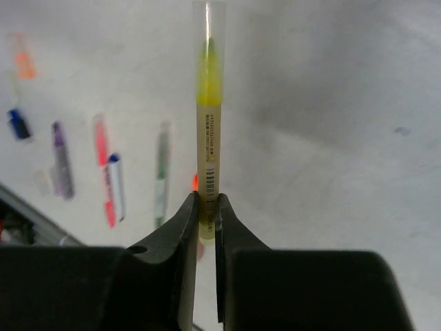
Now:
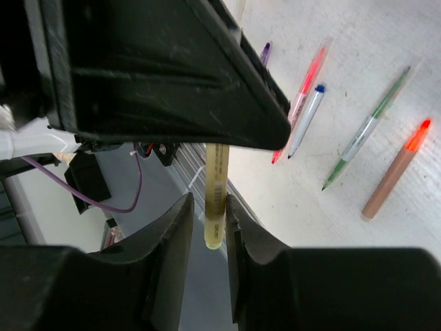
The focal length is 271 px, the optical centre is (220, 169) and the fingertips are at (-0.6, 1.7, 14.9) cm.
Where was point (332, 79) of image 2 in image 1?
[119, 148]
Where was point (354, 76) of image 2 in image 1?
[133, 144]
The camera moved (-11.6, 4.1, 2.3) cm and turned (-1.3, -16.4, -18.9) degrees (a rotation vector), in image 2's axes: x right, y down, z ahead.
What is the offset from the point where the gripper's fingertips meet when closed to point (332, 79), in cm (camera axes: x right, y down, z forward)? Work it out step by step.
Same point in image 1: (119, 148)
Lens distortion: small
Corrected for the turn = (119, 148) rotated by (1.3, 16.4, 18.9) degrees = (212, 126)
Disparity in x = 212 - 332 = -120 px
Pixels from centre = 212 - 220 = -8 px
Depth = (focal length * move right - pixels from centre * move ahead) / disparity = (271 * (-11.6) - (-8) * 2.3) / (-120) = (-3143.6 - (-18.4)) / (-120) = -3125.2 / (-120) = 26.0 cm
Right of the camera = (x - centre x) * depth / focal length = (332 - 220) * 26.0 / 271 = 10.7 cm
Down from the camera = (y - centre y) * depth / focal length = (79 - 169) * 26.0 / 271 = -8.6 cm
Offset = (right, down, depth) - fingertips = (10.7, -8.6, 26.0) - (-0.6, 1.7, 14.9) = (11.3, -10.3, 11.1) cm
Between the fingers? no
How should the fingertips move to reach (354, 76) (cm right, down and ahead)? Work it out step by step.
Same point in image 1: (133, 144)
Lens distortion: small
Corrected for the turn = (133, 144) rotated by (1.3, 16.4, 18.9) degrees = (225, 126)
Disparity in x = 225 - 354 = -129 px
Pixels from centre = 225 - 220 = 5 px
Depth = (focal length * move right - pixels from centre * move ahead) / disparity = (271 * (-11.6) - 5 * 2.3) / (-129) = (-3143.6 - 11.5) / (-129) = -3155.1 / (-129) = 24.5 cm
Right of the camera ≈ 12.2 cm
Down from the camera ≈ -8.5 cm
Offset = (right, down, depth) - fingertips = (12.2, -8.5, 24.5) - (-0.6, 1.7, 14.9) = (12.8, -10.2, 9.6) cm
Between the fingers? no
